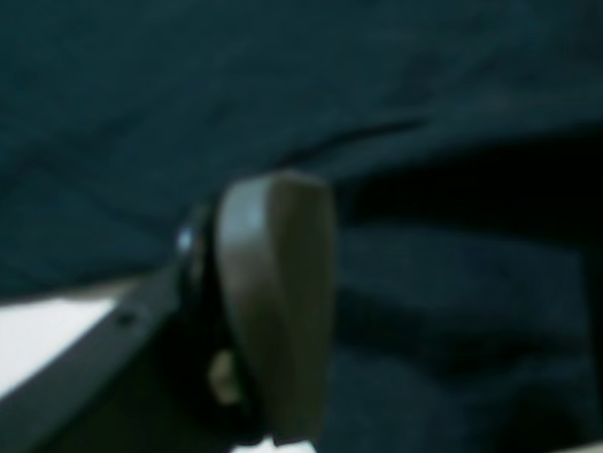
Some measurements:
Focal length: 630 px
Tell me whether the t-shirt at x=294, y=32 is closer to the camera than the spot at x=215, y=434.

No.

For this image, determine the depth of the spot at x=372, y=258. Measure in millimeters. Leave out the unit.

163

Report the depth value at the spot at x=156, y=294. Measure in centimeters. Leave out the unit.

9.2

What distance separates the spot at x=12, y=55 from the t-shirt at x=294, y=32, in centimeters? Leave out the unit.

13.9

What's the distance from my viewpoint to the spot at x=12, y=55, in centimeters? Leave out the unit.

29.9

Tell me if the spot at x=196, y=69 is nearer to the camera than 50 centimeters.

Yes.

